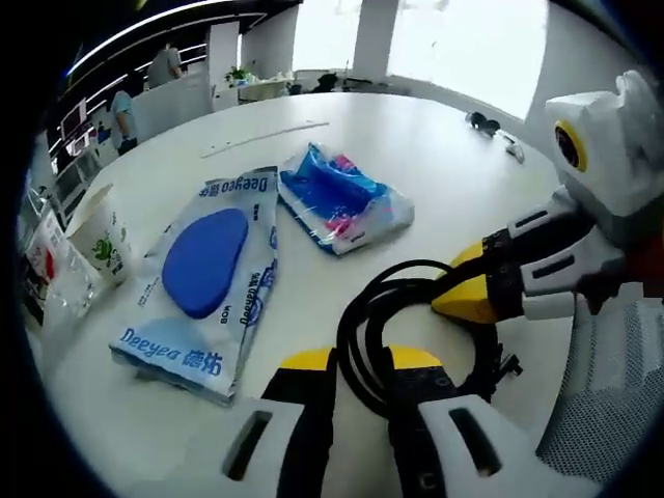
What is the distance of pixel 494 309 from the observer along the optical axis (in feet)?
0.342

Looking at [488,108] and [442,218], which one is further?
[488,108]

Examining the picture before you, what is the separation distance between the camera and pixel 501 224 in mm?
242

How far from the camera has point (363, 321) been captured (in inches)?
5.51

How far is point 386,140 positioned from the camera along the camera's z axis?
0.389m

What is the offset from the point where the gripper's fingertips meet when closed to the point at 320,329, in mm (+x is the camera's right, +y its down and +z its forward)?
(-19, -3, 10)

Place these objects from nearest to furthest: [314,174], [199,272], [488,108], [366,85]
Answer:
[199,272] → [314,174] → [488,108] → [366,85]

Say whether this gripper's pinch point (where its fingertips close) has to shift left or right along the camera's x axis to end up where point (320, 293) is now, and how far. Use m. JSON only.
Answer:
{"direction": "left", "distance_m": 0.021}

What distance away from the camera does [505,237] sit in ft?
0.416

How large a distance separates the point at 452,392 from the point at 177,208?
0.308 metres

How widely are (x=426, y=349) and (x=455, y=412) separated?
0.265 ft

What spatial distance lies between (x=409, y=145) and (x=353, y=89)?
8.274 feet

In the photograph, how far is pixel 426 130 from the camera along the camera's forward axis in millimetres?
516

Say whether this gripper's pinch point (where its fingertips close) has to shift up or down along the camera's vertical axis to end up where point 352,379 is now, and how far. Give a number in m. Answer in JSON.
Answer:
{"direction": "down", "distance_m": 0.021}

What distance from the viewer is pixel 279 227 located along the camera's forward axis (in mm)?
192

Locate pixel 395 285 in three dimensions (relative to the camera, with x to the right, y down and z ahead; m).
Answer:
(0.031, 0.022, 0.157)

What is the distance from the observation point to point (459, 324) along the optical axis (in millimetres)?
144

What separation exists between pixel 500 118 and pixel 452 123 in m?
1.526

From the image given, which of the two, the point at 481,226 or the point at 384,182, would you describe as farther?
the point at 384,182

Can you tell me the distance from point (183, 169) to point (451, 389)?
435 mm

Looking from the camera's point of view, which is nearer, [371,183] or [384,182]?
[371,183]

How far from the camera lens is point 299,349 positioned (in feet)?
0.407

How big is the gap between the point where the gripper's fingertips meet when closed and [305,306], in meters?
0.039

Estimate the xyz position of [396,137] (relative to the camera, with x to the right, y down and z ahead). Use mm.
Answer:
(93, -252, 416)

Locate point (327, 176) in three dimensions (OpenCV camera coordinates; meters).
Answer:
(-0.025, -0.077, 0.206)

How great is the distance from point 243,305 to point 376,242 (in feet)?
0.395

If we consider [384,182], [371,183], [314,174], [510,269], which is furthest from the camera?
[384,182]
